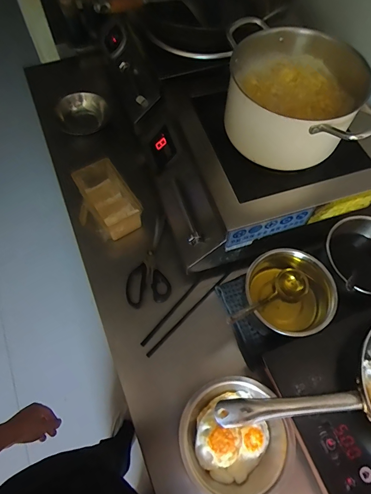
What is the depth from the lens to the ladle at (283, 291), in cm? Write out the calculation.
Edge pixels: (232, 323), (292, 268)
True size across the view ~ 16.1 cm
Apparent size = sqrt((292 - 232)**2 + (323 - 268)**2) = 81 px
Focal length ~ 330 px
Depth = focal length * true size / apparent size = 330 * 16.1 / 81 = 65.6 cm
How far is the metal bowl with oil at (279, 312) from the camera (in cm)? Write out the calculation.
Edge pixels: (245, 291), (337, 291)
True size across the view ~ 19.0 cm
Apparent size = 337 - 245 = 92 px
Depth = focal length * true size / apparent size = 330 * 19.0 / 92 = 68.2 cm
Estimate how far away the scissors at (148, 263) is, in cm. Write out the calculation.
Edge pixels: (156, 218), (163, 302)
True size across the view ~ 19.5 cm
Apparent size = sqrt((163 - 156)**2 + (302 - 218)**2) = 84 px
Depth = focal length * true size / apparent size = 330 * 19.5 / 84 = 76.6 cm
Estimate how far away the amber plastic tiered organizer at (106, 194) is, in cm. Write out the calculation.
Edge pixels: (85, 166), (123, 236)
True size across the view ~ 19.6 cm
Apparent size = sqrt((123 - 85)**2 + (236 - 166)**2) = 80 px
Depth = focal length * true size / apparent size = 330 * 19.6 / 80 = 80.9 cm
